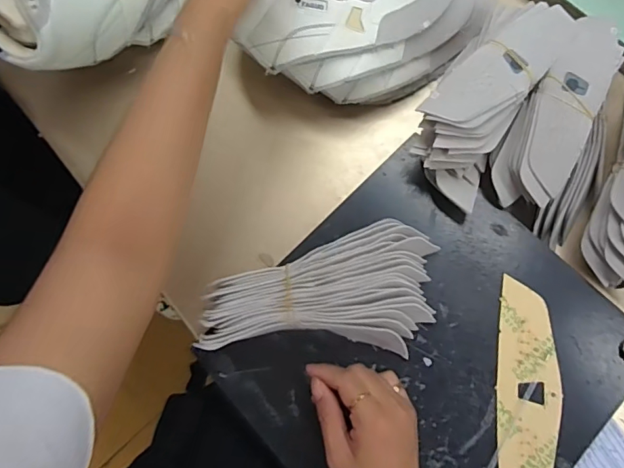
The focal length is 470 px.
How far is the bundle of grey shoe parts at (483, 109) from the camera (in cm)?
45.8
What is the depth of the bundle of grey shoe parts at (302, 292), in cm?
42.1
